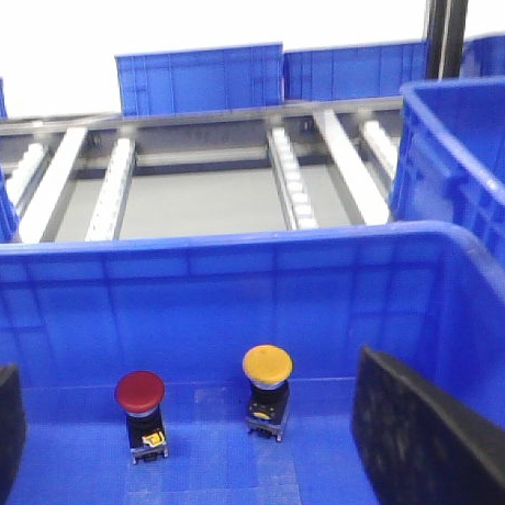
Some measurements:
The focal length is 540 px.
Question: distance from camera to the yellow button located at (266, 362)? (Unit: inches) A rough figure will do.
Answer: The camera is 17 inches from the yellow button located at (266, 362).

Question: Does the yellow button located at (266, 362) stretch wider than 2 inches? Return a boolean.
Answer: False

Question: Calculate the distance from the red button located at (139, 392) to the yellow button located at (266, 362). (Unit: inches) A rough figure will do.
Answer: Approximately 4 inches.

